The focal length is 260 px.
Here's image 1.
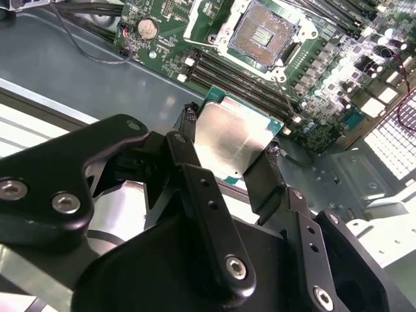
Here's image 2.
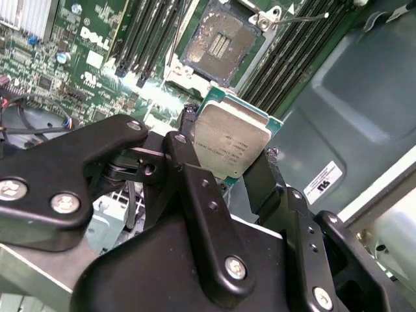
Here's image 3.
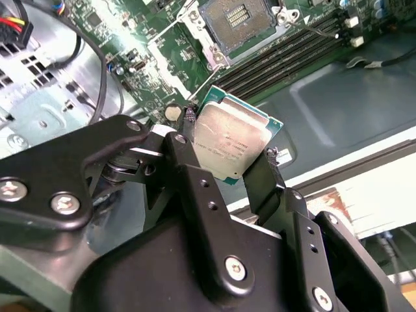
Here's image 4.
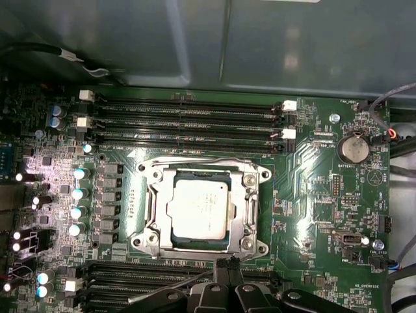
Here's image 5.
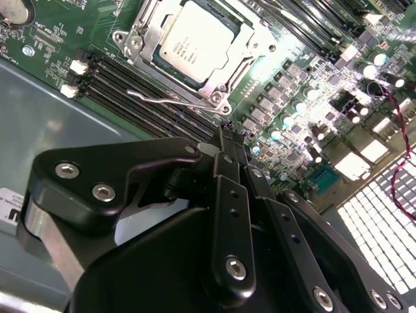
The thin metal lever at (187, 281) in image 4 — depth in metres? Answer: 0.185
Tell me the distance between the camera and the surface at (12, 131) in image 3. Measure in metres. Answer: 0.231
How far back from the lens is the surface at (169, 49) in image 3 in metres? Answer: 0.267
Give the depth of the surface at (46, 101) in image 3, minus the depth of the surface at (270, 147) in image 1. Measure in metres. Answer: 0.056
